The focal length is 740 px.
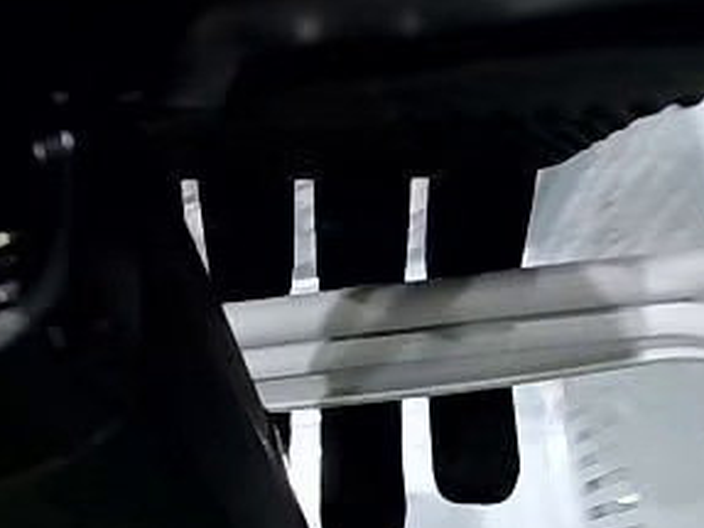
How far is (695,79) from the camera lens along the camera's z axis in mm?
66

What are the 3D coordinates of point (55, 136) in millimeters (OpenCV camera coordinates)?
(-21, -9, 54)

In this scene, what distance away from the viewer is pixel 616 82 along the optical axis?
0.208 ft

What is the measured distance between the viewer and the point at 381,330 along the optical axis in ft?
0.360

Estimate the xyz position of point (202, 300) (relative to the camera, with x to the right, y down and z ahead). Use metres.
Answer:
(-0.013, 0.003, 0.064)

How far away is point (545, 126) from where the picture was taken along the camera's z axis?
0.073m

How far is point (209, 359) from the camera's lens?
0.063m

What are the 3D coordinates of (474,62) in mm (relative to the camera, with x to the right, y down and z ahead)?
(9, -14, 57)

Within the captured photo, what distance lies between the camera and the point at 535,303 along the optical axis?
11.2 centimetres

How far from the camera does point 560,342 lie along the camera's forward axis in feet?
0.367

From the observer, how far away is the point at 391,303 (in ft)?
0.361

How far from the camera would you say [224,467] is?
0.063 meters

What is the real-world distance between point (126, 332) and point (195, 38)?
2.1cm

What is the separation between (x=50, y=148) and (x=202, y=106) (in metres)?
0.011
